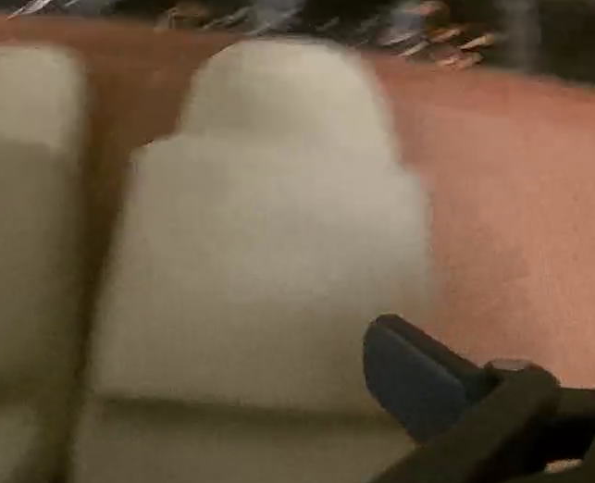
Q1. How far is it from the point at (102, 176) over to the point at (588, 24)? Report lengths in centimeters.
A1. About 31.6 cm apart.

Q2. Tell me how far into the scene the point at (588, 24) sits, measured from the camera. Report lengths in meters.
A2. Its depth is about 0.400 m.

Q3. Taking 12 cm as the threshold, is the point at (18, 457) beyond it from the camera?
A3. yes

